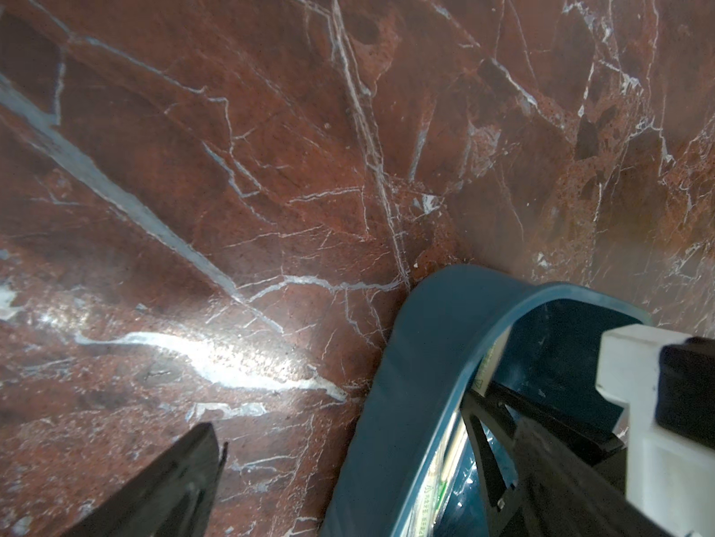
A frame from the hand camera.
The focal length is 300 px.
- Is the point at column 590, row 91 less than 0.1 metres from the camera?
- No.
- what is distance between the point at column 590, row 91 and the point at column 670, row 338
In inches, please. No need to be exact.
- 6 inches.
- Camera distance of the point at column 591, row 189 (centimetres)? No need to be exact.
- 21 centimetres.
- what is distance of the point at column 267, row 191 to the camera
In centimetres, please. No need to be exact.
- 13 centimetres.
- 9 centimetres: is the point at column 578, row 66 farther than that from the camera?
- Yes.
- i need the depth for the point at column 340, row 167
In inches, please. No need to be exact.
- 5 inches.
